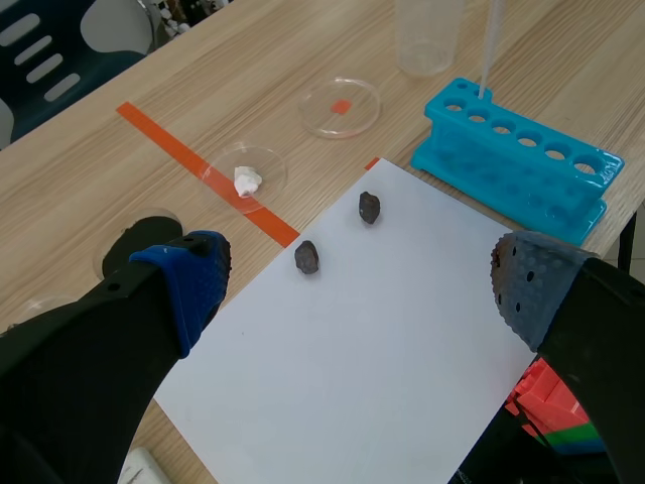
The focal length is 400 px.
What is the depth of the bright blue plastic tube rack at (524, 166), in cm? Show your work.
Real span ≈ 16.7 cm
Edges: (426, 116), (605, 209)
Apparent span = √((605 − 426)² + (209 − 116)²) = 202 px
Depth = focal length × real span ÷ apparent span = 400 × 16.7 ÷ 202 = 33.1 cm
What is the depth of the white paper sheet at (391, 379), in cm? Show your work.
Real span ≈ 20.9 cm
Edges: (263, 271), (471, 446)
Apparent span = √((471 − 263)² + (446 − 271)²) = 272 px
Depth = focal length × real span ÷ apparent span = 400 × 20.9 ÷ 272 = 30.7 cm
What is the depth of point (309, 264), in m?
0.333
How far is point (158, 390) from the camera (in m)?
0.307
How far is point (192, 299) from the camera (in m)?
0.105
